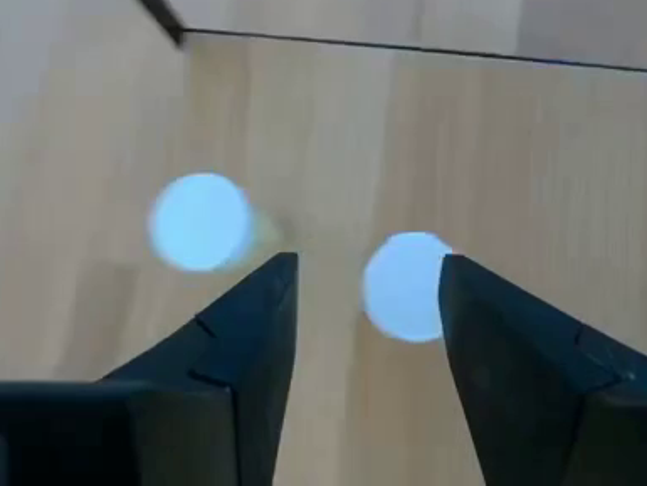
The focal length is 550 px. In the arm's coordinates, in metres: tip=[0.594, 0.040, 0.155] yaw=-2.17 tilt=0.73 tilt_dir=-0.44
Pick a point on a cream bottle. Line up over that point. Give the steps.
Cream bottle: at (407, 285)
Going straight down, the gripper lands at: (380, 307)
Error right in the picture ≈ 0.007 m
Error up in the picture ≈ 0.005 m
Picture right, in the arm's axes = (cos(yaw), sin(yaw)) = (cos(-2.17), sin(-2.17)) = (-0.564, -0.826)
Picture up, in the arm's axes = (-sin(yaw), cos(yaw)) = (0.826, -0.564)
Move = error right × picture right + error up × picture up = 0.007 × (-0.564, -0.826) + 0.005 × (0.826, -0.564) = (0.000, -0.009) m
Goal = tip + move = (0.594, 0.040) + (0.000, -0.009) = (0.594, 0.031) m
Length of the move = √(0.000² + (-0.009)²) = 0.009 m
Lined up before the move (within 0.02 m)? 0.009 < 0.02, so yes
